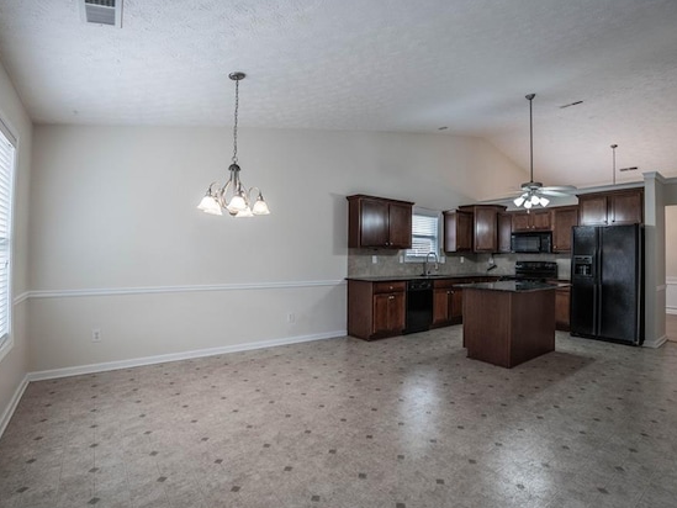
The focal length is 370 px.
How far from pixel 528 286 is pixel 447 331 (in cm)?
186

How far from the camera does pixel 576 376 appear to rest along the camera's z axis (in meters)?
3.85

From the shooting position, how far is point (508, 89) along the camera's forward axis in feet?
14.6

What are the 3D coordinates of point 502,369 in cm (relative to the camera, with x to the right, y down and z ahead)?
(184, 129, 410)

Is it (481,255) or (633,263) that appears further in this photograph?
(481,255)

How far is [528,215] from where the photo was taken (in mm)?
6836

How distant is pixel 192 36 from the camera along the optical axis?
2635 mm

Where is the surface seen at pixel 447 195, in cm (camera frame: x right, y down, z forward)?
(210, -113, 711)

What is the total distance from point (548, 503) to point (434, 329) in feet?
14.2

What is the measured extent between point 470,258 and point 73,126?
6714mm

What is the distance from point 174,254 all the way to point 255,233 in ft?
3.33

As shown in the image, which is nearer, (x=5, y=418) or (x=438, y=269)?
(x=5, y=418)

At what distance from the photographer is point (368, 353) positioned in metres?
4.81

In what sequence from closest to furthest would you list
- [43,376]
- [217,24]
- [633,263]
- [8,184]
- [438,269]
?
[217,24] → [8,184] → [43,376] → [633,263] → [438,269]

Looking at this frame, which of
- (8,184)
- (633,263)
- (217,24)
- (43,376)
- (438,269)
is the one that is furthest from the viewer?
(438,269)

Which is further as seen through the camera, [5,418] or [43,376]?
[43,376]

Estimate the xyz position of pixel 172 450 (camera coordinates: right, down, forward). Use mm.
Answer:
(-1087, 1292, 2528)

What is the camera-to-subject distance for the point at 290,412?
308 cm

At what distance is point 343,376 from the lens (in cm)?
393

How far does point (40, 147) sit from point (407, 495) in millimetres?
4546

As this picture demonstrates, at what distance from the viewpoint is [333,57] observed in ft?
10.5

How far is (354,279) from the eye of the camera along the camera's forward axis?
571 cm

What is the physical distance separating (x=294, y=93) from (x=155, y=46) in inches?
58.0
